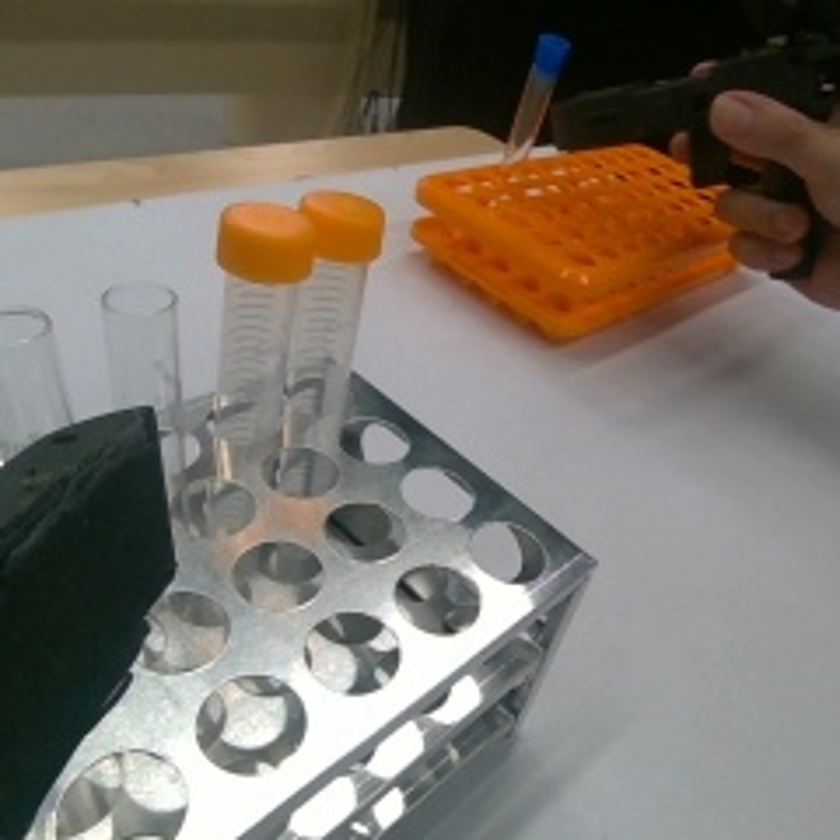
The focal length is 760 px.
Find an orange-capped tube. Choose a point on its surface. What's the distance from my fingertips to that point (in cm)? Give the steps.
Where the fingertips would meet: pixel (528, 433), depth: about 11.2 cm
Orange-capped tube: pixel (267, 236), depth: about 15.9 cm
Ahead = object depth - fingertip depth = 15.9 - 11.2 = 4.7 cm
Right of the fingertips: about -5.0 cm
Down from the fingertips: about -4.0 cm
Distance = sqrt(ahead^2 + right^2 + down^2) = sqrt(4.7^2 + (-5.0)^2 + (-4.0)^2) = 7.9 cm
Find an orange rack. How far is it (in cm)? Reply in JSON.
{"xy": [579, 236], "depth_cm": 41.8}
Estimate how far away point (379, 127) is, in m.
1.902
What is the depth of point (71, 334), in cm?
32.4
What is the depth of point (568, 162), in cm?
50.4
